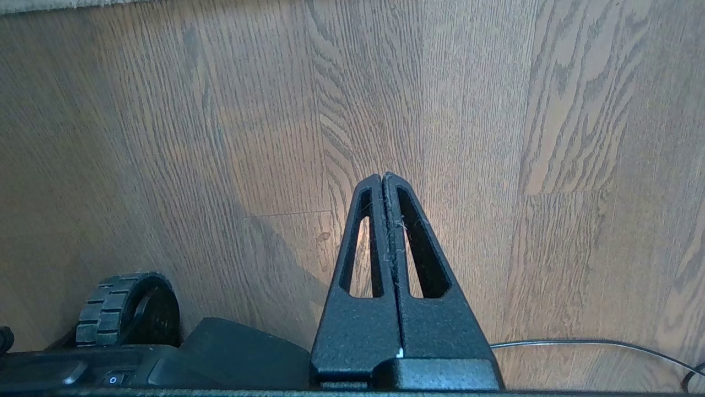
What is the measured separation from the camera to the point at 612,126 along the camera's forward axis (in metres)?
0.43

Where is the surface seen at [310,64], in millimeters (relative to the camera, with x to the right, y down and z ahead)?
(-50, -158, 411)

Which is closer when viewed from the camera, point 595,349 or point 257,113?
point 257,113

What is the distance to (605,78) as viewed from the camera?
41.1cm

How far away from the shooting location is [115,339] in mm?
416

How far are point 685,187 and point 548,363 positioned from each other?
33.6 cm

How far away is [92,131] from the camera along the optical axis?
0.45 metres

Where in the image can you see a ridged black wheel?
[118,309]

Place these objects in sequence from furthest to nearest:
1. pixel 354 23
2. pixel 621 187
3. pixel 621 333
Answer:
pixel 621 333 > pixel 621 187 > pixel 354 23

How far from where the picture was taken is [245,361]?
473 mm

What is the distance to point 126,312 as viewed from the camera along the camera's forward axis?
0.43 m

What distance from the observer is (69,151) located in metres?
0.46

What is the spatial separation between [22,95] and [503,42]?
574 mm

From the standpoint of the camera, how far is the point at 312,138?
44.6cm

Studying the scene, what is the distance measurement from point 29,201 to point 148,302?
0.23 m

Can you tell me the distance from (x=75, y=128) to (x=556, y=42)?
59.0 cm

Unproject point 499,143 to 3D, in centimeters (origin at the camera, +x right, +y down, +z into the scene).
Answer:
(18.3, -7.1, 44.1)

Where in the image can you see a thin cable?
(578, 341)

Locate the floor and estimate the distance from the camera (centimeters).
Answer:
[468, 110], 42.6 centimeters
